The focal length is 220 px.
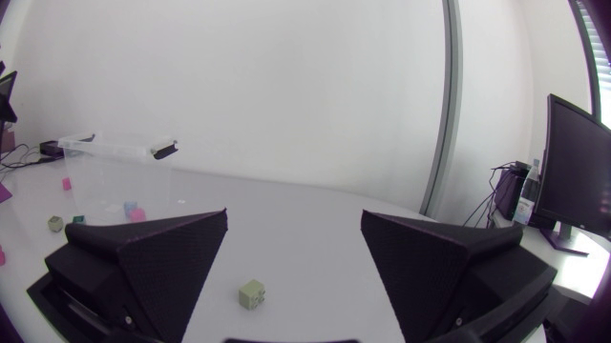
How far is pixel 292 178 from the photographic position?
0.821 meters

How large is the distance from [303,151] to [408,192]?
51.6 centimetres

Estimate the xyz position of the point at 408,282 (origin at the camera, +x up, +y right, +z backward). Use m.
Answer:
(-0.042, 0.038, -0.058)

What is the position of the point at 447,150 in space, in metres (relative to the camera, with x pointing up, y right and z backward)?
(0.034, 0.485, -0.581)

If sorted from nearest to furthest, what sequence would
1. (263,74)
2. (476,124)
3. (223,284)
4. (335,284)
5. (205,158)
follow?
(223,284), (335,284), (263,74), (205,158), (476,124)

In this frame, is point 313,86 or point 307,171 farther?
point 307,171

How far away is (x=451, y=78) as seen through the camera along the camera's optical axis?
54.8 centimetres

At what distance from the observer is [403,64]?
75.2 centimetres

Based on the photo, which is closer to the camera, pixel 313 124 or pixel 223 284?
pixel 223 284

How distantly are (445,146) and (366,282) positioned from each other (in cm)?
52.3

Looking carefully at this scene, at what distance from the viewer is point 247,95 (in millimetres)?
739

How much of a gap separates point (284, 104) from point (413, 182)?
65.4 centimetres

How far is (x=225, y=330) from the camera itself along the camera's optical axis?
0.639ft

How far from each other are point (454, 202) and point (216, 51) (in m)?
1.327

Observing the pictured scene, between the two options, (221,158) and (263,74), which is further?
(221,158)

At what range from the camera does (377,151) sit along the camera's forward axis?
2.708 feet

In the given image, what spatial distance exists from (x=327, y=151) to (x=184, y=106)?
1.876 ft

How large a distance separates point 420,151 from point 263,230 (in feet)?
2.450

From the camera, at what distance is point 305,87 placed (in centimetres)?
74.9

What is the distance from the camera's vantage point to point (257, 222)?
0.492 metres

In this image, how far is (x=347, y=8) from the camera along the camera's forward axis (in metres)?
0.685

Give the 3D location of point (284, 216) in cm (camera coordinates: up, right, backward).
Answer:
(-14.4, -3.0, -54.2)

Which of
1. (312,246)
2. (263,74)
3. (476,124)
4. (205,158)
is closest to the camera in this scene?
(312,246)
